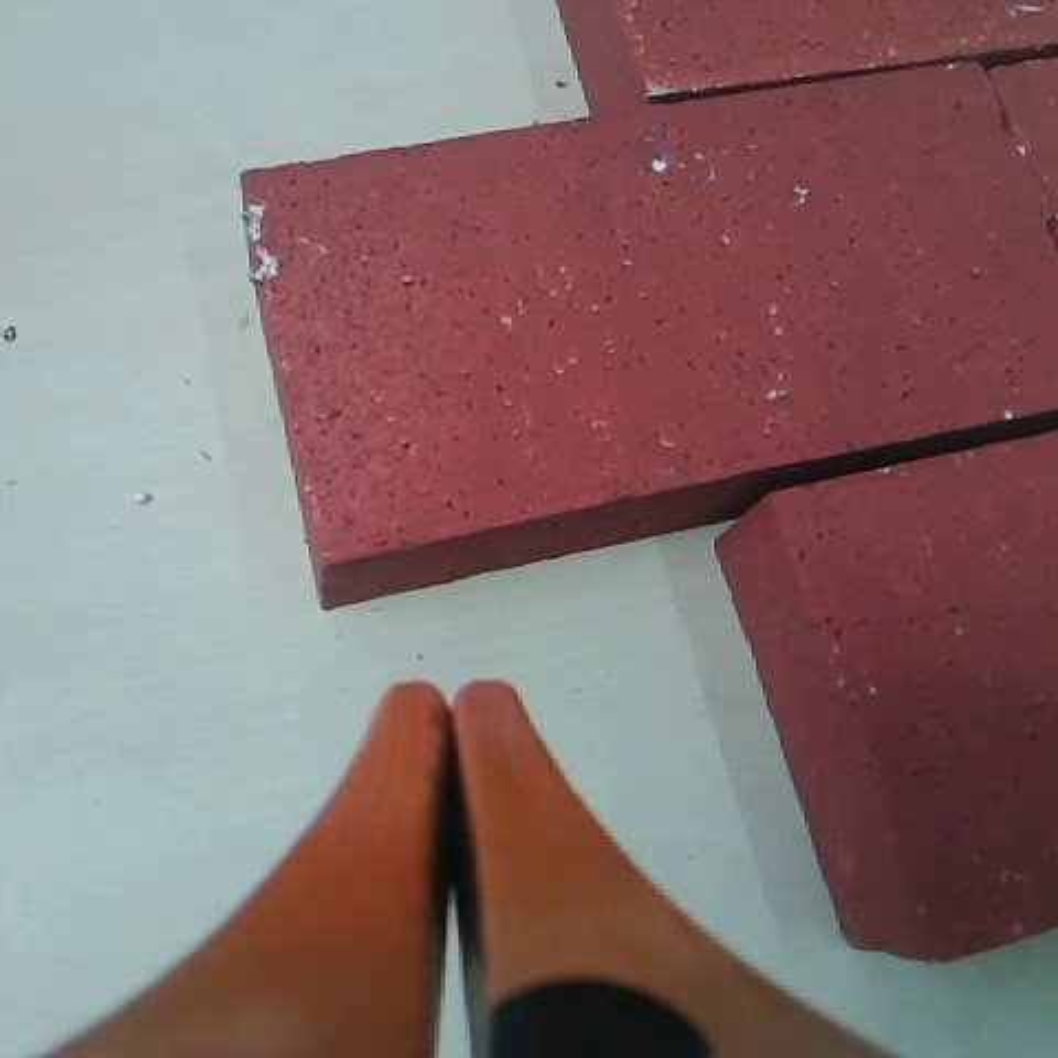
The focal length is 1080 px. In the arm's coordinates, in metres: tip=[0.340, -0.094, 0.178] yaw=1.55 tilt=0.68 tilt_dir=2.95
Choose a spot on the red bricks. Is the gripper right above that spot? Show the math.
Red bricks: at (662, 309)
Going straight down, the gripper lands at: (345, 800)
Gap right in the image ≈ 0.081 m
Gap up in the image ≈ 0.132 m
Image right, in the arm's axes = (cos(yaw), sin(yaw)) = (cos(1.55), sin(1.55)) = (0.021, 1.000)
Image up, in the arm's axes = (-sin(yaw), cos(yaw)) = (-1.000, 0.021)
Move = gap right × image right + gap up × image up = 0.081 × (0.021, 1.000) + 0.132 × (-1.000, 0.021) = (-0.130, 0.084) m
Goal = tip + move = (0.340, -0.094) + (-0.130, 0.084) = (0.210, -0.010) m
Length of the move = √((-0.130)² + 0.084²) = 0.155 m
Lined up (within 0.02 m)? 0.155 ≥ 0.02, so no
